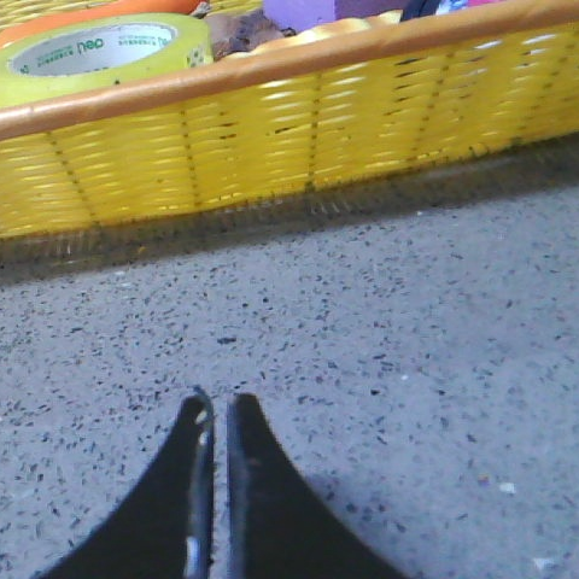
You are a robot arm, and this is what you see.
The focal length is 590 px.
Pointing the fingers straight at the yellow basket at [221, 145] calls for a shift of 0.004 meters to the right and 0.041 meters up.
The camera sees the yellow basket at [221, 145] at a depth of 0.209 meters.
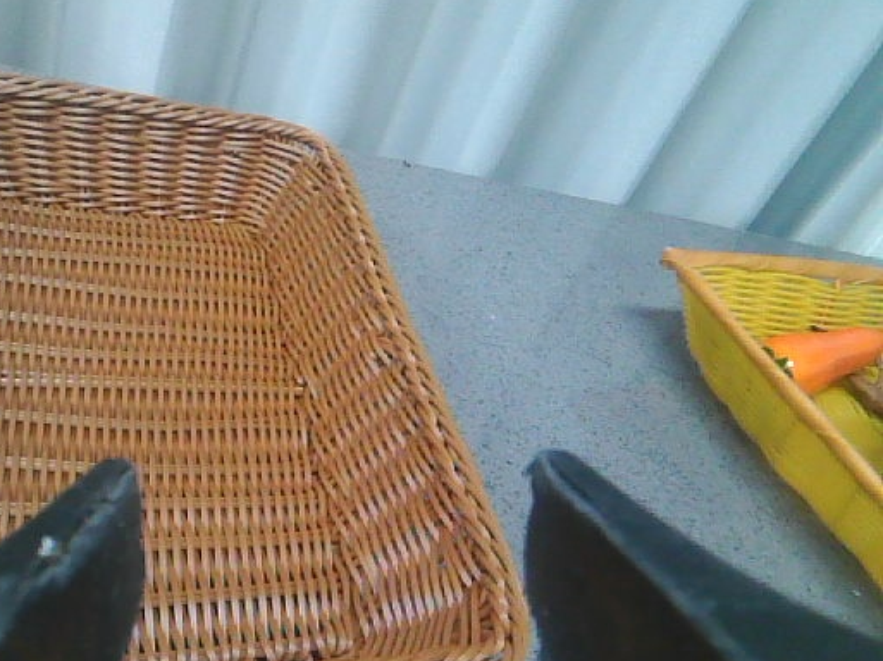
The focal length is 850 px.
The camera sees the brown wicker basket at [42, 160] at a depth of 0.444 meters.
